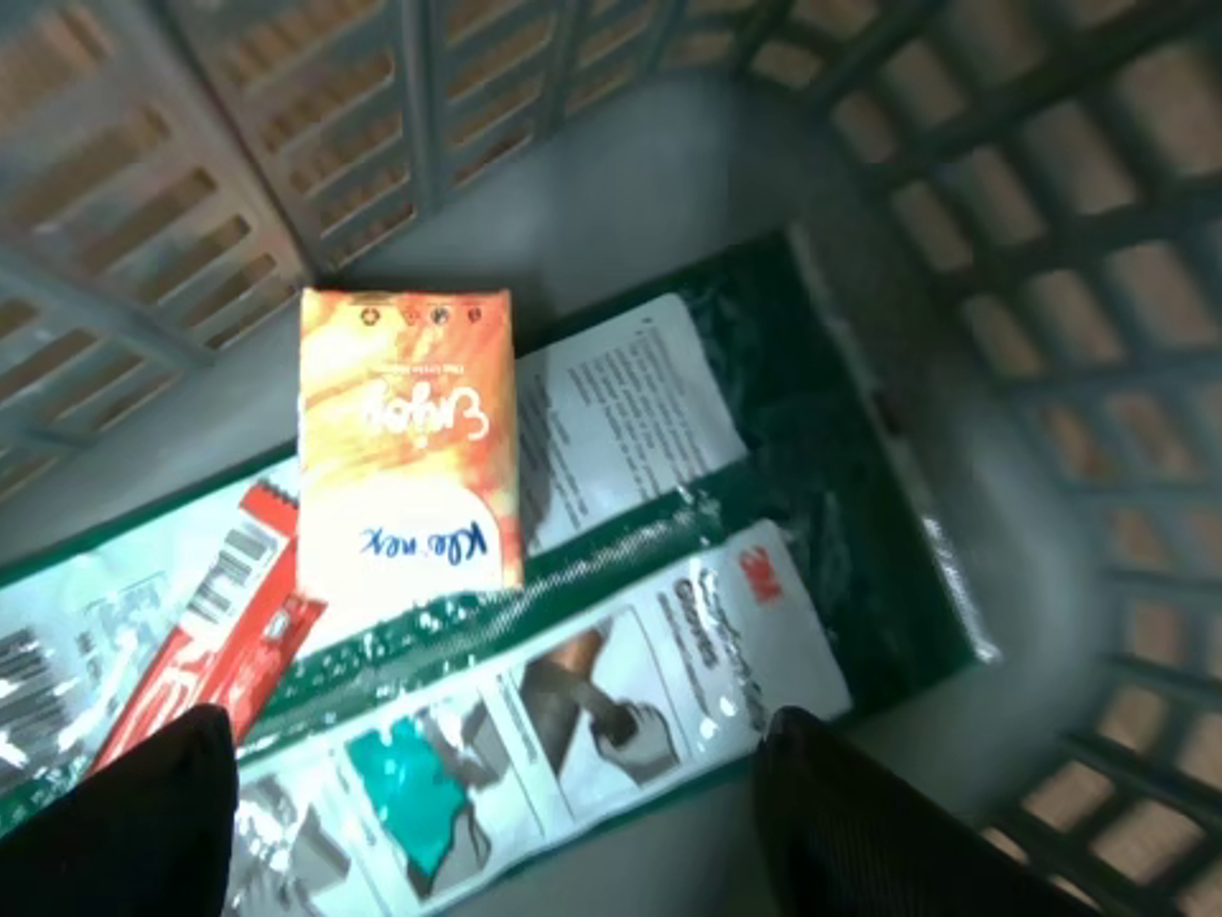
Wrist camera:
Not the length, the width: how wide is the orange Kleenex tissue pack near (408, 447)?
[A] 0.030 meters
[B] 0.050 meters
[B] 0.050 meters

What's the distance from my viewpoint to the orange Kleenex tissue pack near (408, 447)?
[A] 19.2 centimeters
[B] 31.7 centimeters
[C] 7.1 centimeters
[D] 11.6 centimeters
[A] 19.2 centimeters

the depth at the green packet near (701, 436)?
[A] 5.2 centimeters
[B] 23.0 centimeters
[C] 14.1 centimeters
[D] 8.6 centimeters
[B] 23.0 centimeters

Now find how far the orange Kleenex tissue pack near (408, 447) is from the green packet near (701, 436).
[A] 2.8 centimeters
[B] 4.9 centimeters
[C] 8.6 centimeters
[C] 8.6 centimeters

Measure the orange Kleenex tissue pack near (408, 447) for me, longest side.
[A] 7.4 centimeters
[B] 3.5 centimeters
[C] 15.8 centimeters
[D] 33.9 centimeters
[A] 7.4 centimeters

